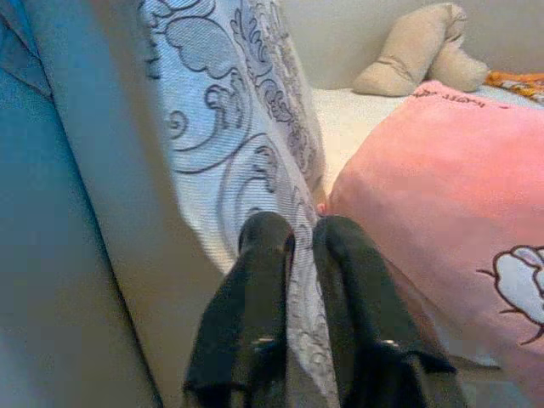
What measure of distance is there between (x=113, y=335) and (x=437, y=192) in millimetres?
340

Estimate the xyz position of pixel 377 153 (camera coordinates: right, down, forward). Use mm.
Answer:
(128, -65, 432)

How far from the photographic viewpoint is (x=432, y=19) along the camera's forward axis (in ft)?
3.835

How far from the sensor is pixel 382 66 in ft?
4.009

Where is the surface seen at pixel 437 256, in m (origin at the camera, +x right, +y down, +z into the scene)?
(0.159, 0.049, 0.340)

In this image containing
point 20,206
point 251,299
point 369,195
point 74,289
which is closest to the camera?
point 251,299

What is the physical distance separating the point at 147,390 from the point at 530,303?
14.53 inches

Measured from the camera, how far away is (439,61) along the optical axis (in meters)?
1.217

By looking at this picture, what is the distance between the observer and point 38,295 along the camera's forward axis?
0.226 metres

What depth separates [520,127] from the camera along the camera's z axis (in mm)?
331

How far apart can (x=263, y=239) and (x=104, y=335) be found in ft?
0.903

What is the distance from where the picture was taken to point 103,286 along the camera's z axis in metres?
0.293

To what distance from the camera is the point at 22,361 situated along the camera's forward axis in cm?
21.3

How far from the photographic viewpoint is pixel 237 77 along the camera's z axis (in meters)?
0.186

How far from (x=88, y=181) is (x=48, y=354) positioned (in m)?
0.121

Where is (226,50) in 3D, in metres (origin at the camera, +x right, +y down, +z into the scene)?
(-0.026, -0.083, 0.184)

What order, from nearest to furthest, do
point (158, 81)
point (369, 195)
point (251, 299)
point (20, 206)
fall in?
point (251, 299) → point (158, 81) → point (20, 206) → point (369, 195)

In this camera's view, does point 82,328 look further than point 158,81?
Yes

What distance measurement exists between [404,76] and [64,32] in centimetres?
121.8

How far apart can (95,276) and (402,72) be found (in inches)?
47.82

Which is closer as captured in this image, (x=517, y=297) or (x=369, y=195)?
(x=517, y=297)

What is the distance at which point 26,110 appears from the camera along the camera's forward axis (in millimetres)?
218

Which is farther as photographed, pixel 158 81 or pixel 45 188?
pixel 45 188
